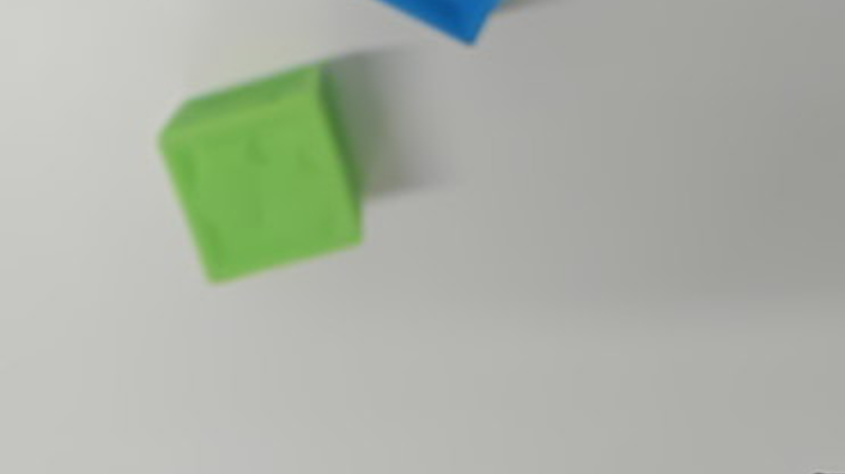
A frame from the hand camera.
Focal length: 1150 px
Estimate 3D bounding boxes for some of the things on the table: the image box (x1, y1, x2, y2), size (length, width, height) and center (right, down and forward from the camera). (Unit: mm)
1. green block: [159, 66, 362, 283]; [57, 57, 52]; [-52, -26, 399] mm

